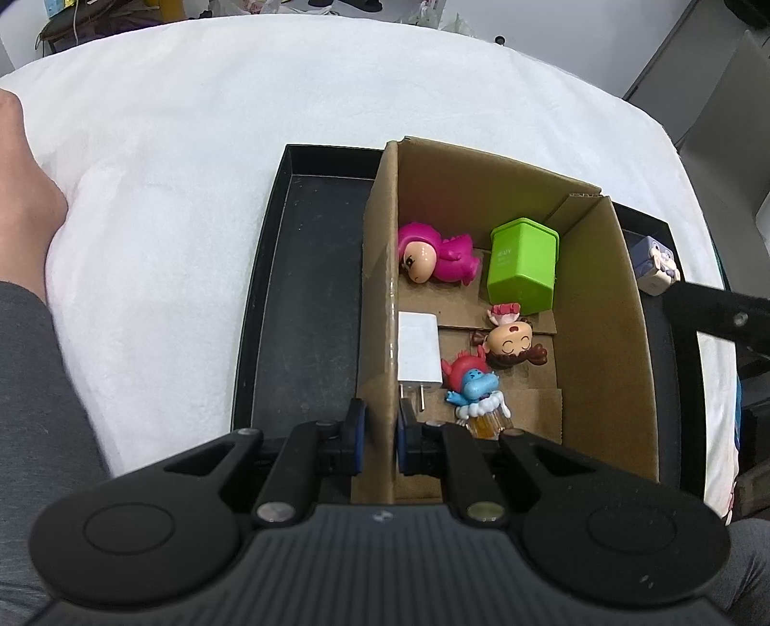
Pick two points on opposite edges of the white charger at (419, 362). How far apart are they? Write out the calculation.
Actual size ~ 6.0 cm
Edge pixels: (418, 312), (420, 409)
Size in pixels = sqrt((420 - 418)**2 + (409 - 312)**2) = 97 px
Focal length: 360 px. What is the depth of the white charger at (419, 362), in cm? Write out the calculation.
Depth = focal length * actual size / size in pixels = 360 * 6.0 / 97 = 22.3 cm
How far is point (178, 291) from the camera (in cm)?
24.4
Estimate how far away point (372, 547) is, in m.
0.049
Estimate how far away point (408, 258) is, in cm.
23.2
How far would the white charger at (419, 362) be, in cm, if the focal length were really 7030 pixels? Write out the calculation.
Depth = focal length * actual size / size in pixels = 7030 * 6.0 / 97 = 434.8 cm
